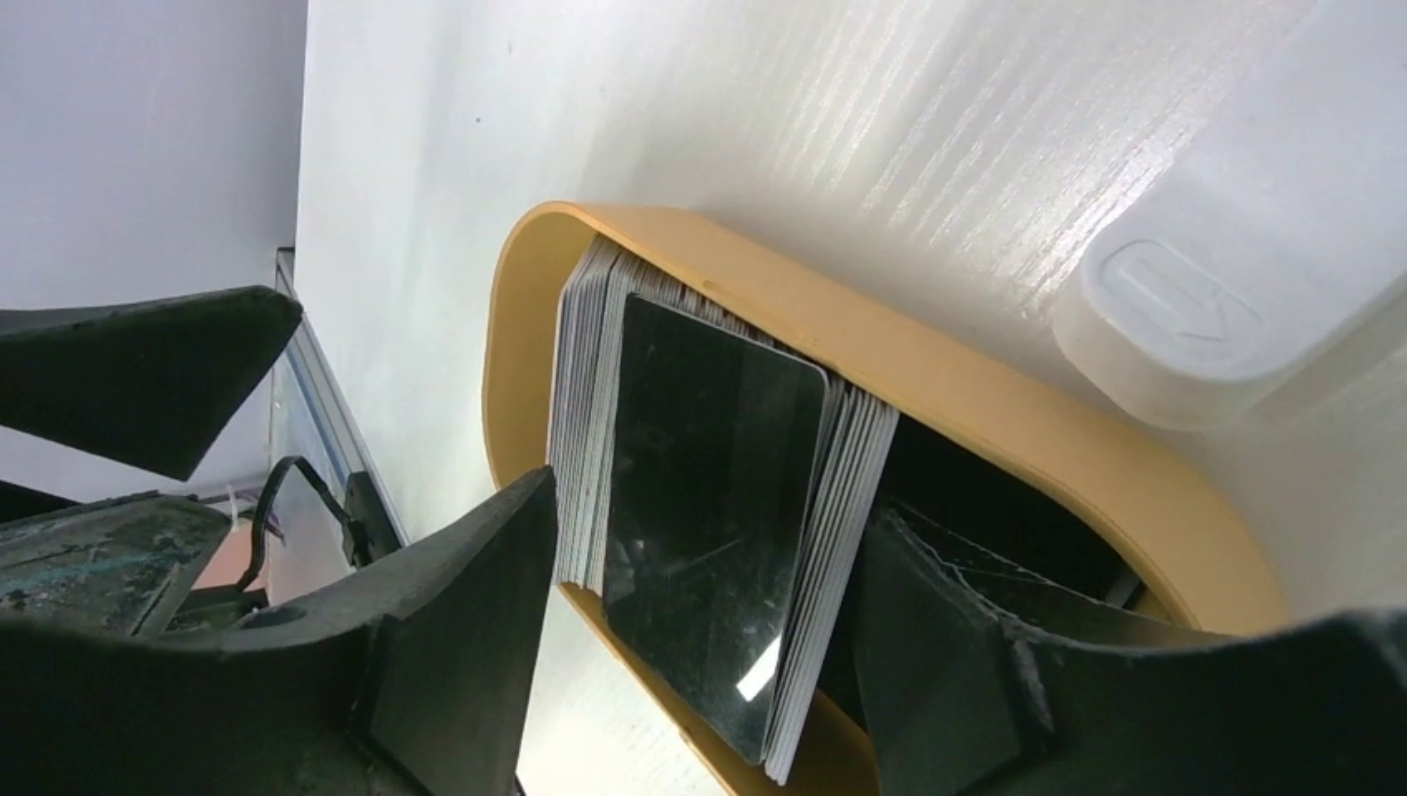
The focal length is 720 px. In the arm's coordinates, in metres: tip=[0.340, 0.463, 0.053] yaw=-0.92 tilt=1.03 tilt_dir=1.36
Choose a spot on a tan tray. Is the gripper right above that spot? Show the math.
Tan tray: at (1110, 473)
Where the gripper would land: (692, 481)
Gap right in the picture ≈ 0.076 m
Gap up in the picture ≈ 0.016 m
Picture right, in the arm's axes = (cos(yaw), sin(yaw)) = (cos(-0.92), sin(-0.92)) = (0.606, -0.796)
Picture up, in the arm's axes = (-sin(yaw), cos(yaw)) = (0.796, 0.606)
Move = gap right × picture right + gap up × picture up = 0.076 × (0.606, -0.796) + 0.016 × (0.796, 0.606) = (0.059, -0.051) m
Goal = tip + move = (0.340, 0.463) + (0.059, -0.051) = (0.399, 0.412) m
Length of the move = √(0.059² + (-0.051)²) = 0.078 m
Lined up (within 0.02 m)? 0.078 ≥ 0.02, so no
